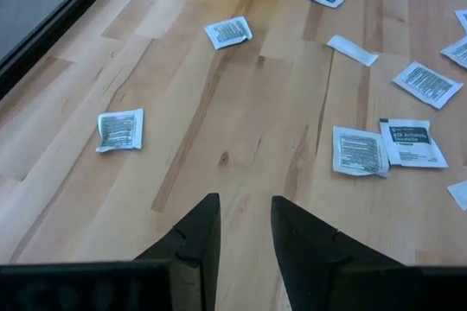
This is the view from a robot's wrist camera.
Input: How far forward until the jaws are level with the packet at column 412, row 147?
Output: approx. 0.158 meters
Input: Please say whether the packet at column 412, row 147 lies to the right of the robot's hand. (yes/no)
Output: yes
